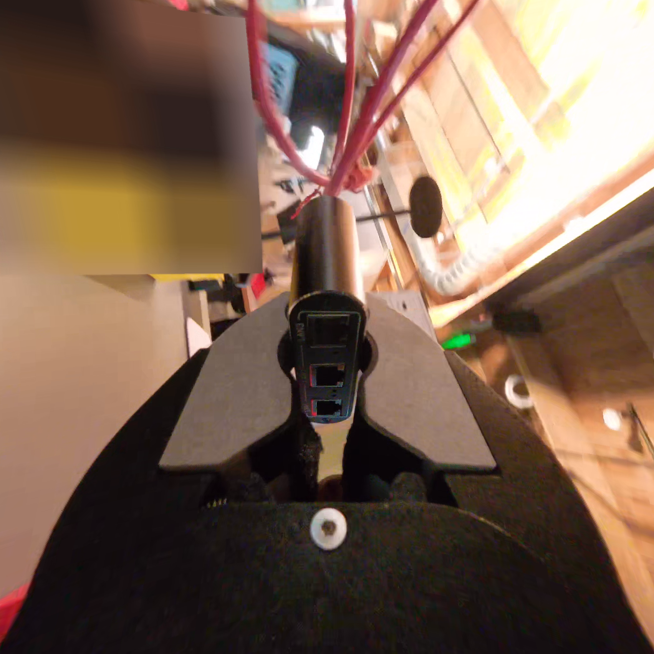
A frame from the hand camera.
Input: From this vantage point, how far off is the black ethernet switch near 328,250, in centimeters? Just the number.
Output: 9.4
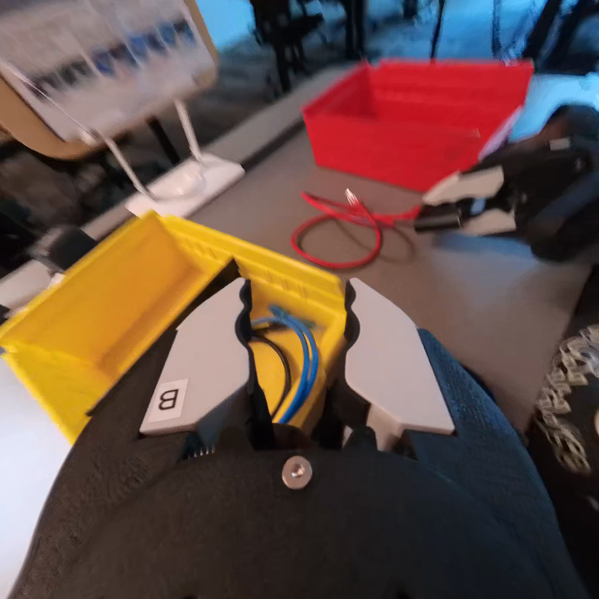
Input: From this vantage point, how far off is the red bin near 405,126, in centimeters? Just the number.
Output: 34.1
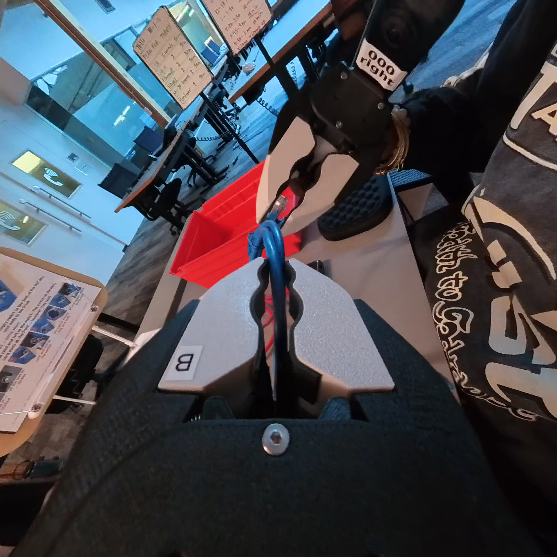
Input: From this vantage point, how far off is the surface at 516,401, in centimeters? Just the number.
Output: 16.3
